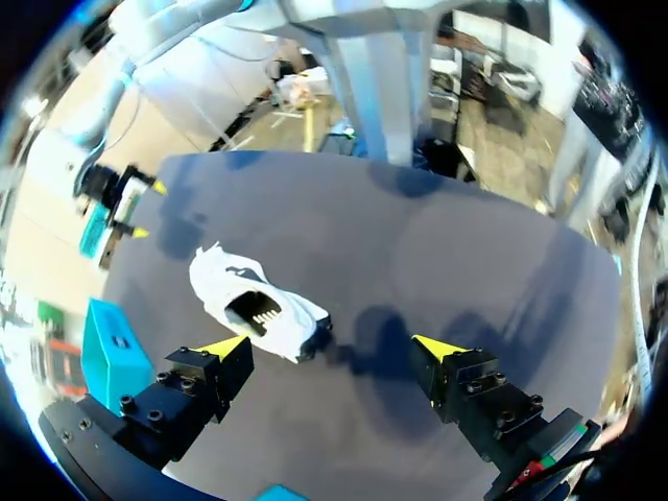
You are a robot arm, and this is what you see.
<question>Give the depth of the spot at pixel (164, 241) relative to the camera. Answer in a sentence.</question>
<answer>The spot at pixel (164, 241) appears at a camera distance of 20.2 inches.</answer>
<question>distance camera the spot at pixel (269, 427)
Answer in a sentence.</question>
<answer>The z-distance from the camera to the spot at pixel (269, 427) is 10.7 inches.</answer>
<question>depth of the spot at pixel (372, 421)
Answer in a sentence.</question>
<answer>The z-distance from the camera to the spot at pixel (372, 421) is 9.7 inches.</answer>
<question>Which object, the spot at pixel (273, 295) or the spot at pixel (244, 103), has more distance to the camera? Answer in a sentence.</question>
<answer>In terms of distance to the camera, between the spot at pixel (273, 295) and the spot at pixel (244, 103) the larger belongs to the spot at pixel (244, 103).</answer>
